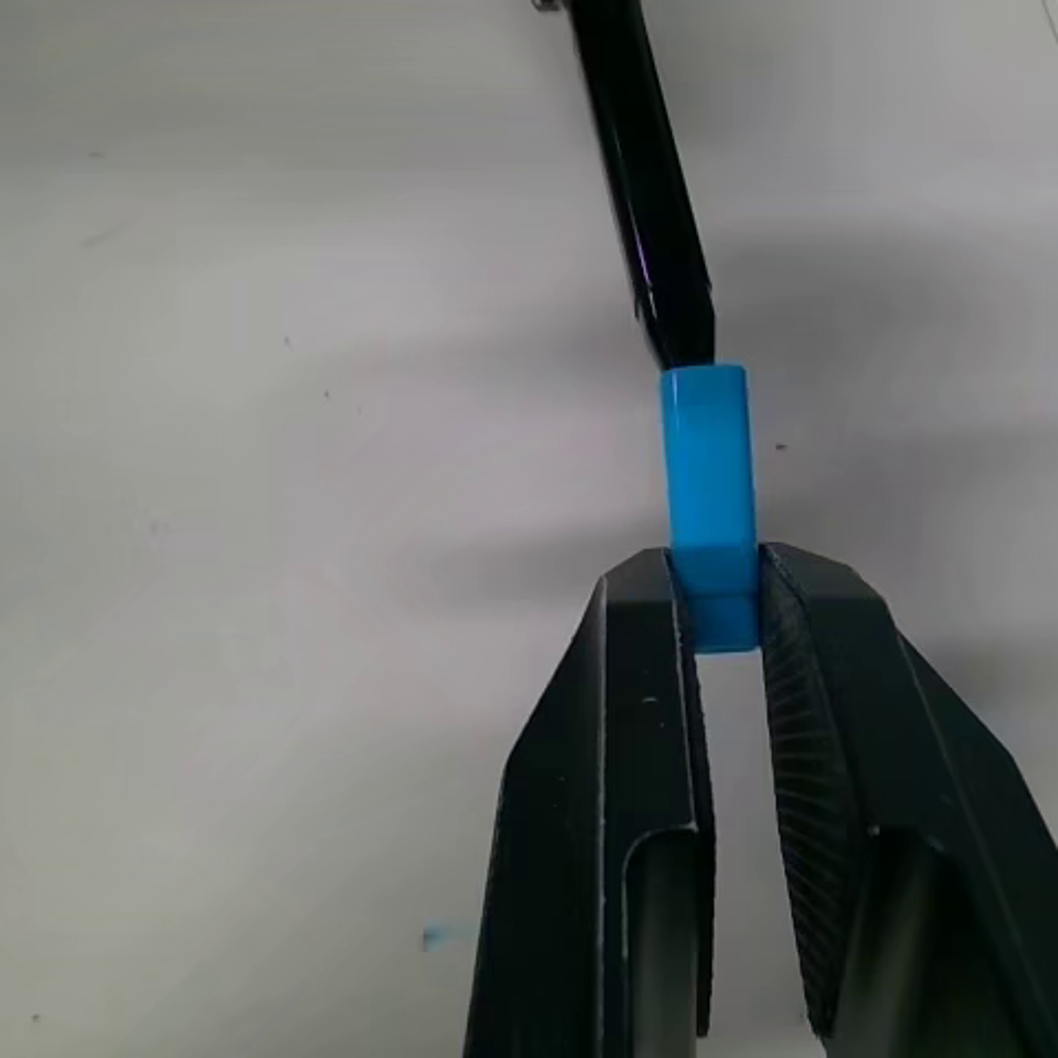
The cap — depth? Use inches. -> 3.9 inches
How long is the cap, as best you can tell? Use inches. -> 1.3 inches
